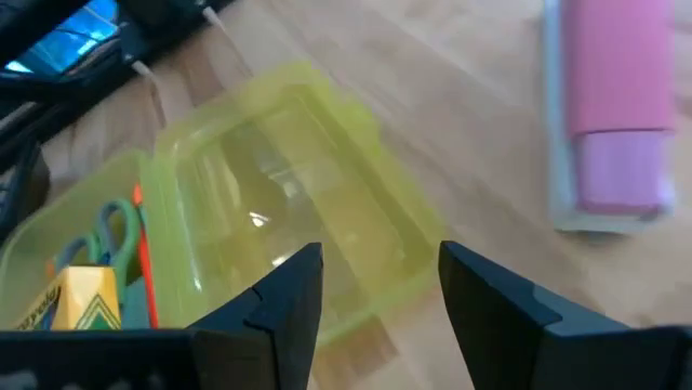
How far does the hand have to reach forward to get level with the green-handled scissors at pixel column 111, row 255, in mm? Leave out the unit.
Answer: 135
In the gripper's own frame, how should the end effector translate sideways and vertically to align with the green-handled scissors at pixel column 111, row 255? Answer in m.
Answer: left: 0.193; down: 0.078
